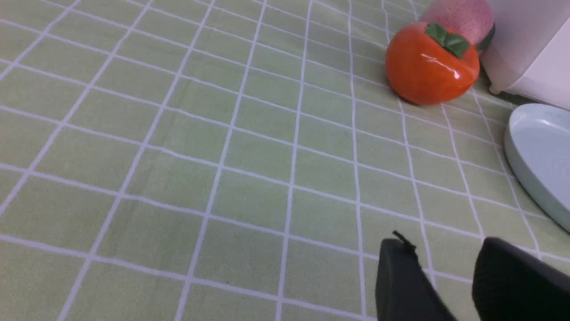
Guess how far the spot at (172, 102) is from the lens. A rough figure will do. Don't use digits. eleven inches
i need the depth for the spot at (100, 91)
A rough figure will do. Don't use digits. eleven inches
Estimate the camera's range to the spot at (131, 67). A rough figure will do. Don't use digits. eleven inches
Is distance camera to the spot at (532, 155) smaller than 9.6 inches? no
Given the spot at (91, 294) and the spot at (354, 165), return the one farther from the camera. the spot at (354, 165)
Say how far the spot at (172, 102) is from the spot at (354, 165). A rough figure will do. Don't use digits. five inches
The spot at (201, 298) — depth? A rough figure will do. Don't use digits. eight inches
